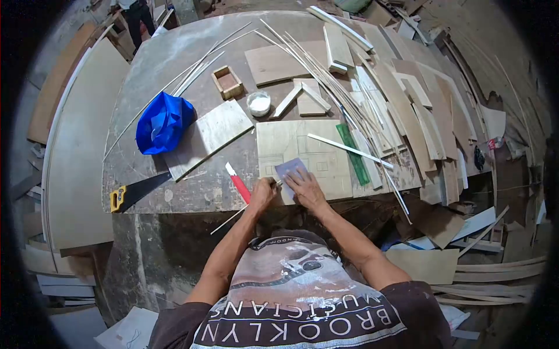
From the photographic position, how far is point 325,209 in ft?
1.684

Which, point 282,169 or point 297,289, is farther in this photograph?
point 282,169

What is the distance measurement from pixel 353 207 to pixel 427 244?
0.823m

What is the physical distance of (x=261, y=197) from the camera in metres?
0.512

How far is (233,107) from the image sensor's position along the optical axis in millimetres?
641

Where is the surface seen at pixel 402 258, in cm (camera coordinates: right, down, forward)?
(114.9, 78.1, 135.2)

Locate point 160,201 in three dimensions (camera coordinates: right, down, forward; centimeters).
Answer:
(-49.2, 8.9, 57.9)

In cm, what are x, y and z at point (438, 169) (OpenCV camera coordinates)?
(86.8, -5.6, 73.1)

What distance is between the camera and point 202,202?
0.595 meters

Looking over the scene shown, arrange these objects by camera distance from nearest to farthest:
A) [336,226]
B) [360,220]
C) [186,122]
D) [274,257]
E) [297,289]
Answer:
[297,289]
[274,257]
[336,226]
[186,122]
[360,220]

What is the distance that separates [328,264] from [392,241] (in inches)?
58.78

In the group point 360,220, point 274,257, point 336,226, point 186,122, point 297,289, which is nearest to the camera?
point 297,289

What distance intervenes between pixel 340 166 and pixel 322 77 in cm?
39.7

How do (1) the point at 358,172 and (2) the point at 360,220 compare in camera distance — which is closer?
(1) the point at 358,172

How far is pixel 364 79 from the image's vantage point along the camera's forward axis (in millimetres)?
721

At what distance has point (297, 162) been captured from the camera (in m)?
0.632

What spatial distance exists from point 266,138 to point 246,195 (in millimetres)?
220

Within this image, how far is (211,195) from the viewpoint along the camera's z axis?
1.982ft

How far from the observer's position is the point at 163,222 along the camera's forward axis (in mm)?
1287

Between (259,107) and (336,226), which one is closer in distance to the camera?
(336,226)

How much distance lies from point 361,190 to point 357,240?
0.952 feet

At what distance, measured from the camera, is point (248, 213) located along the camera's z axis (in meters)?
0.472

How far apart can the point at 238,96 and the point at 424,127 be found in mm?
826
